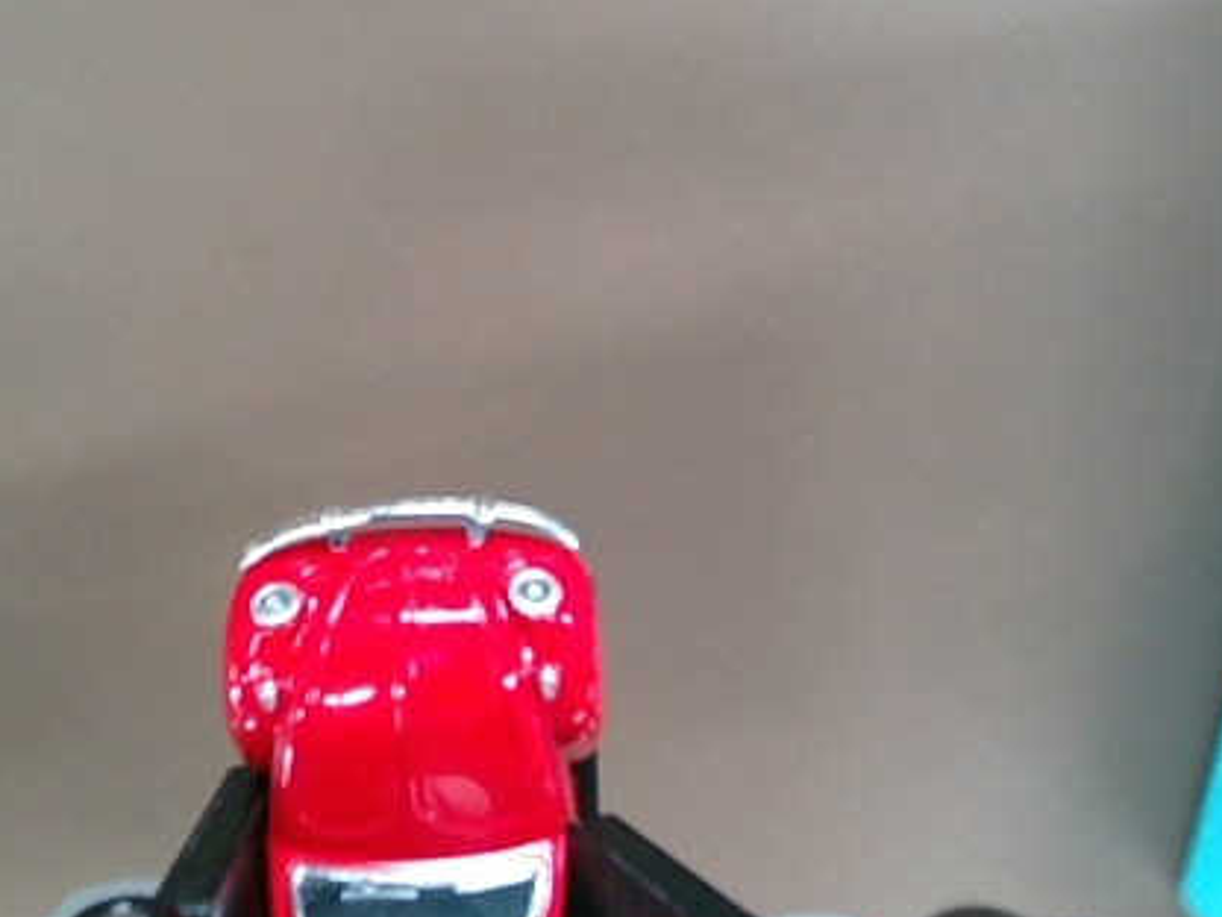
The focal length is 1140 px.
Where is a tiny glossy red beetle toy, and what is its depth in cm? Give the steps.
Position in the image: (412, 639)
Edges: (270, 811), (576, 807)
Size in pixels = sqrt((576 - 270)**2 + (811 - 807)**2) = 306 px
Actual size ~ 3.7 cm
Depth = focal length * actual size / size in pixels = 1140 * 3.7 / 306 = 13.8 cm
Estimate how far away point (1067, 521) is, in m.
0.291
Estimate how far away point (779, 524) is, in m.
0.277
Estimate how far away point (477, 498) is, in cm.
26.1
